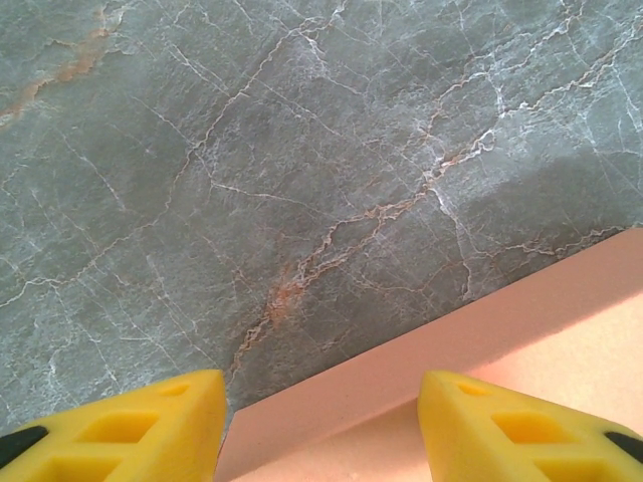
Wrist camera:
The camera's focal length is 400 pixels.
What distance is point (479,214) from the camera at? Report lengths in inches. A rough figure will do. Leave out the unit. 5
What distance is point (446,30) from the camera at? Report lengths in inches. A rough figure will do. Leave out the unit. 5
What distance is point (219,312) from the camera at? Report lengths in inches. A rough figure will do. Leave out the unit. 5
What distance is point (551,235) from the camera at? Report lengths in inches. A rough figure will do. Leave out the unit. 5
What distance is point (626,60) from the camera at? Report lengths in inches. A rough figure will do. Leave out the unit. 5
